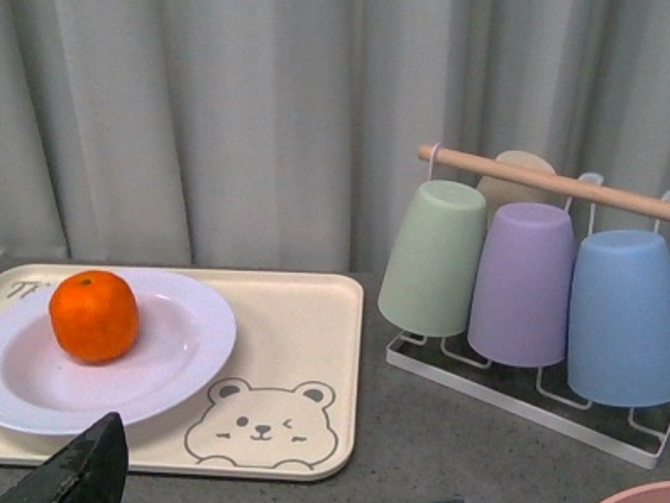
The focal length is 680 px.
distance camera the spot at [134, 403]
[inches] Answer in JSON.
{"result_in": 20.3}

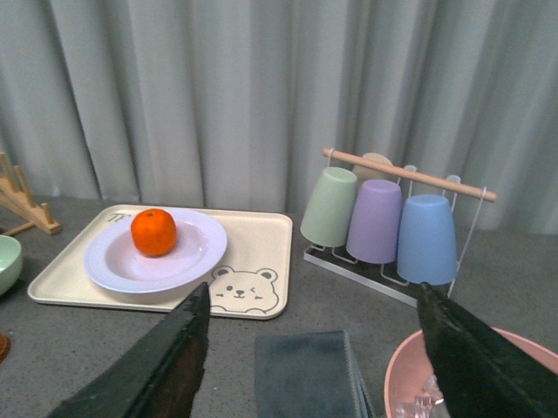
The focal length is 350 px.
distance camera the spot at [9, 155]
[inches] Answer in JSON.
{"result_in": 29.2}

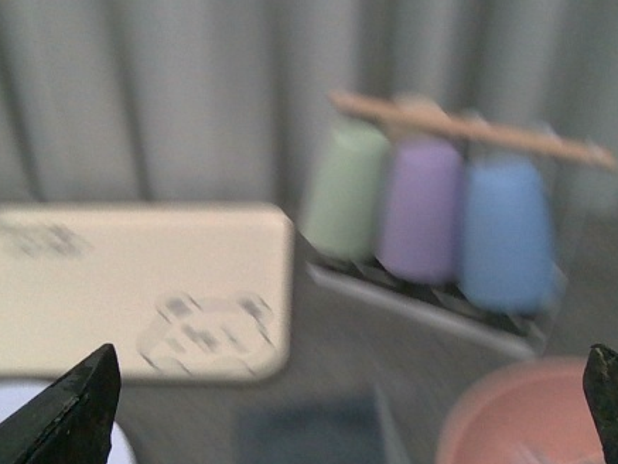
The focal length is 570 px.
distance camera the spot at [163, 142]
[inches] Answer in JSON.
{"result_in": 27.4}

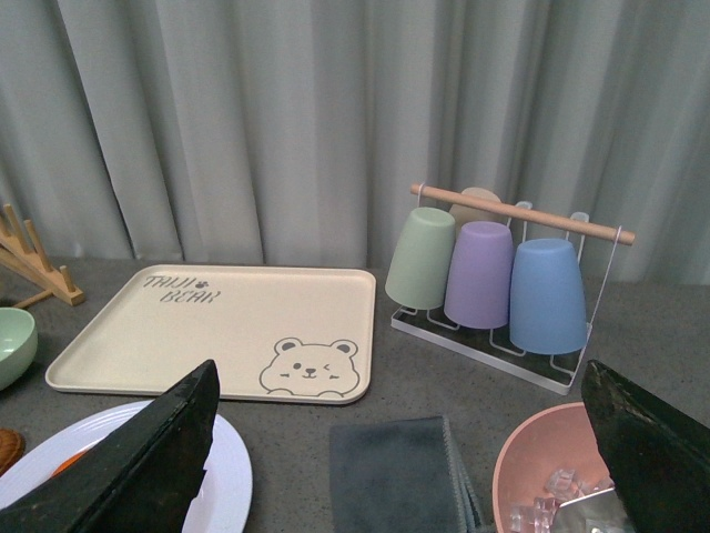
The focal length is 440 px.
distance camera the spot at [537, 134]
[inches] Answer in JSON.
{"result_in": 25.8}

